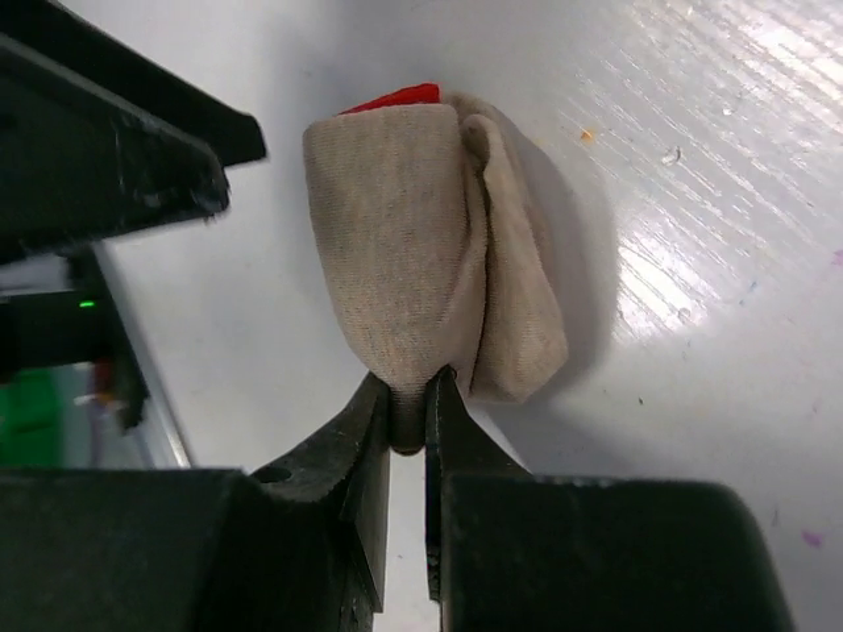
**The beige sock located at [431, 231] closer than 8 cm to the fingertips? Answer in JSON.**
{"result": true}

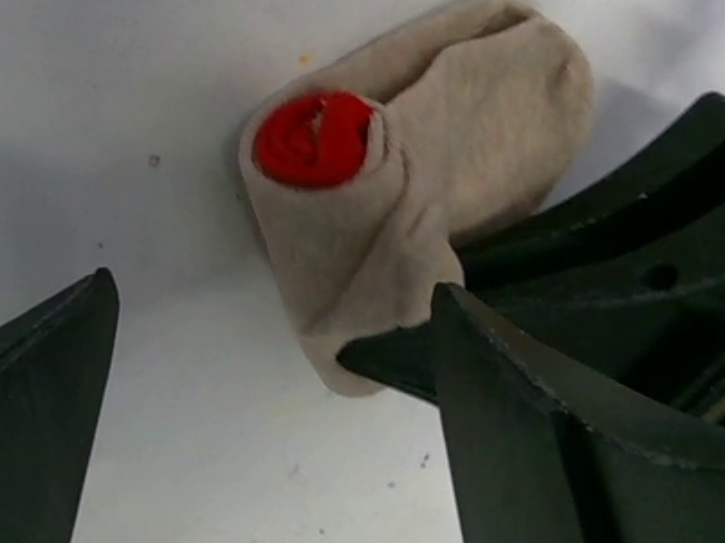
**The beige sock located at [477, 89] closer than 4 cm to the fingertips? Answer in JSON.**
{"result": false}

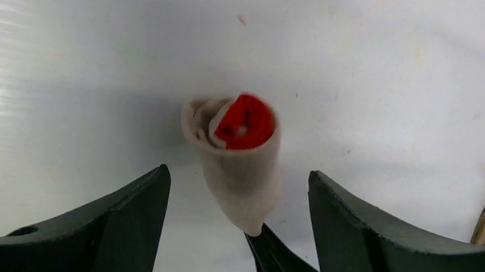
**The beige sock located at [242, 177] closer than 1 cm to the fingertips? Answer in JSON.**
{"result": false}

